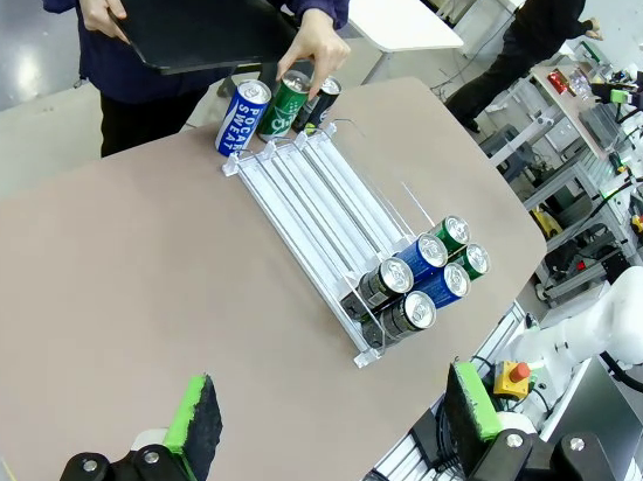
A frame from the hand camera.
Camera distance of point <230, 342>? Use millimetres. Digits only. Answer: 537
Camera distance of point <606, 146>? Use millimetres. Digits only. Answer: 1785
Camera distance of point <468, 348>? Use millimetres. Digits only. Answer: 725
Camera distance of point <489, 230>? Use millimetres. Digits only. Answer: 918
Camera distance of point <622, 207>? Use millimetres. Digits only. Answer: 1903
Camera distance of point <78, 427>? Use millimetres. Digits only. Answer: 400
